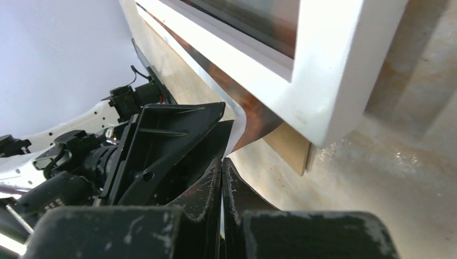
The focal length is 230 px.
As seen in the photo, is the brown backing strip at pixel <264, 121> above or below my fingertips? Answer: In the photo, the brown backing strip at pixel <264, 121> is above the fingertips.
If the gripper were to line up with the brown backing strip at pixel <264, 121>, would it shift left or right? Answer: With respect to the fingers, the brown backing strip at pixel <264, 121> is located on the right.
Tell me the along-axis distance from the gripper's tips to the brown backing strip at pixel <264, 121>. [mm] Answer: The forward distance from the fingertips along the gripper's pointing direction to the brown backing strip at pixel <264, 121> is 31 mm.
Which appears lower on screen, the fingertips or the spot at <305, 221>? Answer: The spot at <305, 221> is lower in the image.
